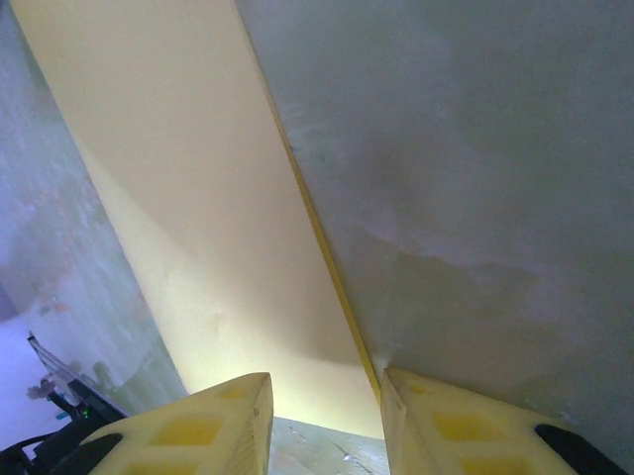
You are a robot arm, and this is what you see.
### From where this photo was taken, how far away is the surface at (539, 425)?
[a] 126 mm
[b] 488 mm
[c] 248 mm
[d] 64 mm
d

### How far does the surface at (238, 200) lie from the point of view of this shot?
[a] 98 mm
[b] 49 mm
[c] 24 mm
a

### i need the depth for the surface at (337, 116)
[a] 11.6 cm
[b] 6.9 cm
b

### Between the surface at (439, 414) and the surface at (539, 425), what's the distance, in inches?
0.6 in

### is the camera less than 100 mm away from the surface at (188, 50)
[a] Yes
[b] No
a

